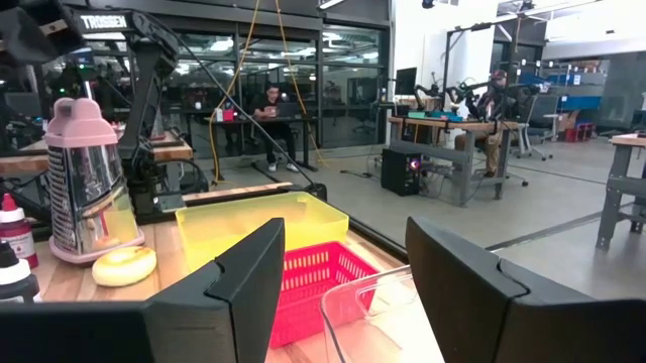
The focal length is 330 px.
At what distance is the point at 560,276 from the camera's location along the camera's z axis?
1952 millimetres

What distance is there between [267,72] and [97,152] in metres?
4.325

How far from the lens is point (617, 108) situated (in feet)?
16.175

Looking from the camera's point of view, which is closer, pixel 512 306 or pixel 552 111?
pixel 512 306

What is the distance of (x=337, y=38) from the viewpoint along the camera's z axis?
4898 millimetres

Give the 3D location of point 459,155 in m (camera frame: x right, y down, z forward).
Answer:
(1.252, -0.202, 2.944)

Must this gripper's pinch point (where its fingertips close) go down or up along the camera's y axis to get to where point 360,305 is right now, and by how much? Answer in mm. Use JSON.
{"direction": "down", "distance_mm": 119}

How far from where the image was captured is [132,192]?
66.1cm

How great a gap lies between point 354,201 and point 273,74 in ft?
7.700

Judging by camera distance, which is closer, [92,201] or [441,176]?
[92,201]

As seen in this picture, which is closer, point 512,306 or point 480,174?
point 512,306

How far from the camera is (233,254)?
0.253 feet

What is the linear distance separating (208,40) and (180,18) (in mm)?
404

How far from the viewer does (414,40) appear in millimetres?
4705

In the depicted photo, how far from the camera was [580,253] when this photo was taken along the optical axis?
2221 millimetres

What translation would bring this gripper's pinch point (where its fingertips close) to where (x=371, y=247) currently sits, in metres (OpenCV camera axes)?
(0.078, 0.103, 0.464)

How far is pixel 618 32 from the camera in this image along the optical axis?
4.607 metres

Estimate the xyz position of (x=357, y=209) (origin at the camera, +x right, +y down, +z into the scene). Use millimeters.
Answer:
(345, 294, 3094)

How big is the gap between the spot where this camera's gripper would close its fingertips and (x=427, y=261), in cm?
2.8

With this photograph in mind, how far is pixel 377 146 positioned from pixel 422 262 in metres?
5.488

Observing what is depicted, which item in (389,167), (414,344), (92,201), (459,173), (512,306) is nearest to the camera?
(512,306)

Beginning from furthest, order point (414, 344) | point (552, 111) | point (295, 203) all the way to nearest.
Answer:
point (552, 111), point (295, 203), point (414, 344)

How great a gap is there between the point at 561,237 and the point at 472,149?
96.8cm

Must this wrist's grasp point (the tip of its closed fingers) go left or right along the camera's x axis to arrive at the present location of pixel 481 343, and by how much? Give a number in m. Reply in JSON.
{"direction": "right", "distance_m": 0.022}

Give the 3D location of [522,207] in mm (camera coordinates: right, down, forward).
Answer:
(1921, 279, 3094)

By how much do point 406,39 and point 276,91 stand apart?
6.876 ft

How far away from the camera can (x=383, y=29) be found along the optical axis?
514.4 centimetres
